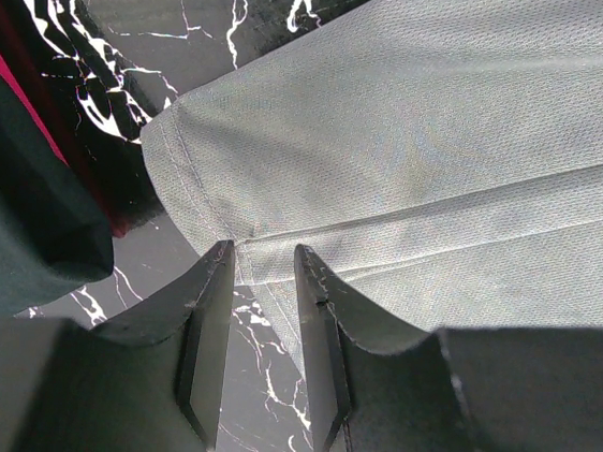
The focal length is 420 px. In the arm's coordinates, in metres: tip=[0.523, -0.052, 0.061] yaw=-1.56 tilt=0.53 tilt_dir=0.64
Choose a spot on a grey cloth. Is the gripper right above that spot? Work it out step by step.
Grey cloth: pixel (424, 140)
Where the gripper would land: (289, 214)
Gap right in the picture ~ 0.048 m
Gap up in the picture ~ 0.035 m
Picture right, in the arm's axes = (cos(yaw), sin(yaw)) = (cos(-1.56), sin(-1.56)) = (0.011, -1.000)
Picture up, in the arm's axes = (-sin(yaw), cos(yaw)) = (1.000, 0.011)
Move = gap right * picture right + gap up * picture up = 0.048 * (0.011, -1.000) + 0.035 * (1.000, 0.011) = (0.036, -0.048) m
Goal = tip + move = (0.523, -0.052) + (0.036, -0.048) = (0.559, -0.100) m
Length of the move = sqrt(0.036**2 + (-0.048)**2) = 0.060 m
Lined up (within 0.02 m)? 0.060 >= 0.02, so no
